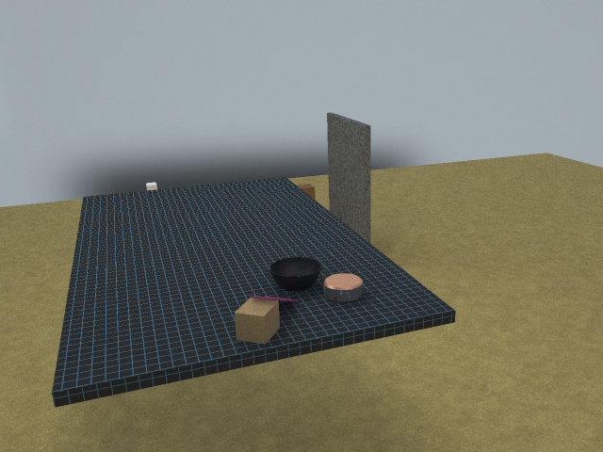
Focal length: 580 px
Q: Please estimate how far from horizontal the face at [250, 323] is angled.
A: around 90°
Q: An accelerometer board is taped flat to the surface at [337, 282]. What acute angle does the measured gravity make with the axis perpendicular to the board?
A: around 1°
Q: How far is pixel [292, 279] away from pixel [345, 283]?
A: around 5 inches
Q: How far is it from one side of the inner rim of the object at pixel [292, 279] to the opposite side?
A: around 4 inches
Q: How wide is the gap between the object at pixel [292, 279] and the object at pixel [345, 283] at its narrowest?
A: around 1 inch
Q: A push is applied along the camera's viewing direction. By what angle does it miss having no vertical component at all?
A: around 18°
